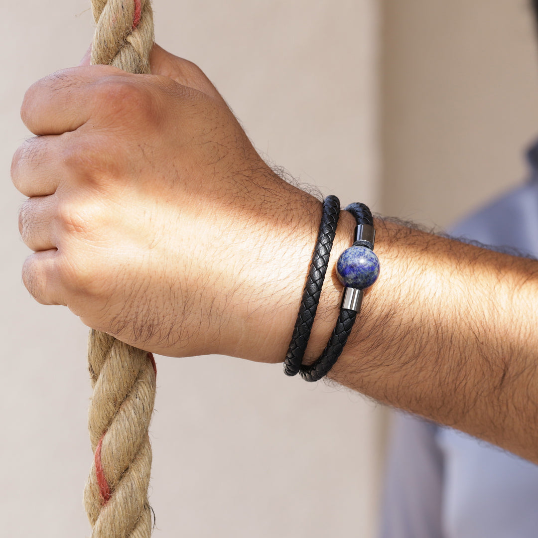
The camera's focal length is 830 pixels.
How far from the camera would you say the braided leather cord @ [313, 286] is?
307 mm
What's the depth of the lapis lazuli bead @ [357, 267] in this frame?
309 mm
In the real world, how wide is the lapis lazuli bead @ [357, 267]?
16 mm
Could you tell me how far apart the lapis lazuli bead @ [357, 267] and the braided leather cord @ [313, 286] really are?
18 mm
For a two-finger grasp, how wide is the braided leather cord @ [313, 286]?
6 mm
